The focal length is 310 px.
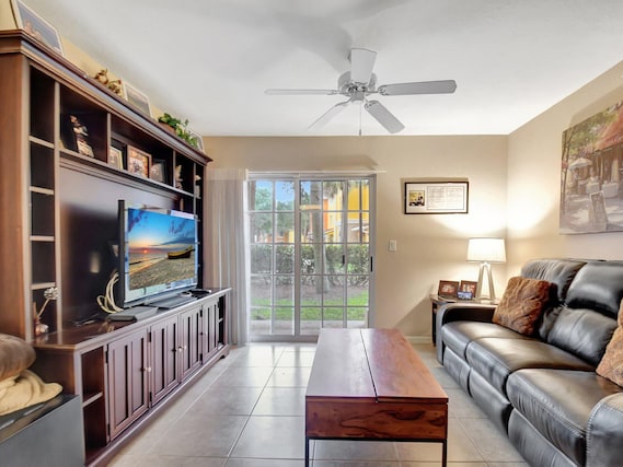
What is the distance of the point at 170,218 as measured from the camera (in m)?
2.57

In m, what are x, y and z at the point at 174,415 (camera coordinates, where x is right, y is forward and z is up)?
(-0.95, 2.19, -1.27)

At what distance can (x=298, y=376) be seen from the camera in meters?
2.72

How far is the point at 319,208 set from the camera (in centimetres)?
374

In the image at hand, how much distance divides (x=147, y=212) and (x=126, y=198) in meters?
0.35

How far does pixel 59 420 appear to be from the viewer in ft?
4.61

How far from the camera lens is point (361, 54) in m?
1.70

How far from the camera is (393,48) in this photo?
1.99 metres

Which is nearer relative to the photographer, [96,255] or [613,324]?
[613,324]

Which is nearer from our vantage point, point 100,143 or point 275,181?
point 100,143

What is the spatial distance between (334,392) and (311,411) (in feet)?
0.46

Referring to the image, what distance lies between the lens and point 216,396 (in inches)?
95.8

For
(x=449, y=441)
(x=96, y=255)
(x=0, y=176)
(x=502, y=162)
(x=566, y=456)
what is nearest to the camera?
(x=566, y=456)

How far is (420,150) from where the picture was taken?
11.8ft

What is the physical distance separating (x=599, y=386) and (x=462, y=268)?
7.21ft

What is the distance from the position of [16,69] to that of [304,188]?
8.55ft

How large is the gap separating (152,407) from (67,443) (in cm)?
71

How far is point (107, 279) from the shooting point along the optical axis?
2.23 metres

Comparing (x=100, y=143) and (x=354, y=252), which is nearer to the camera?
(x=100, y=143)

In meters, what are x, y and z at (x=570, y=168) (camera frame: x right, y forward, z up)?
(2.19, 2.48, 0.54)

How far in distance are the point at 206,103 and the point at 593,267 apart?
334 centimetres

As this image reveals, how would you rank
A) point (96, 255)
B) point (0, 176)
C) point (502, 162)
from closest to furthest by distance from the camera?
1. point (0, 176)
2. point (96, 255)
3. point (502, 162)

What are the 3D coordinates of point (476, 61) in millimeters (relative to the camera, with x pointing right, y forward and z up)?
(1171, 2114, 1214)
